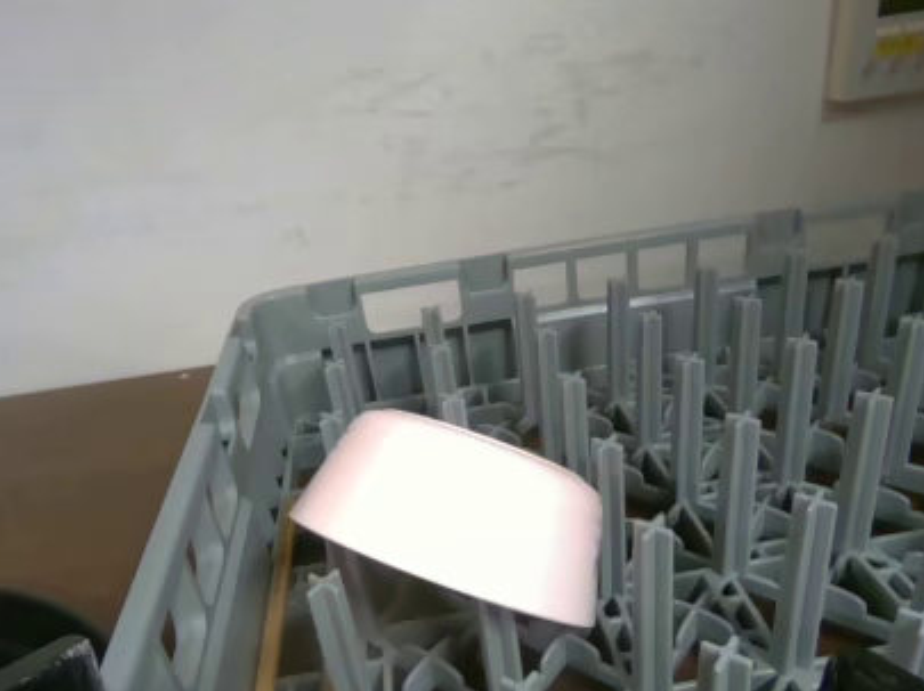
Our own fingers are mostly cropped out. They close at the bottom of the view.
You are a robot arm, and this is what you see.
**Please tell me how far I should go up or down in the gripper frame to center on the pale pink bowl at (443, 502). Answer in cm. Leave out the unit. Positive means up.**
-5.4

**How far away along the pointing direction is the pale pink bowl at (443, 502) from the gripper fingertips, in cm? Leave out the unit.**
13.0

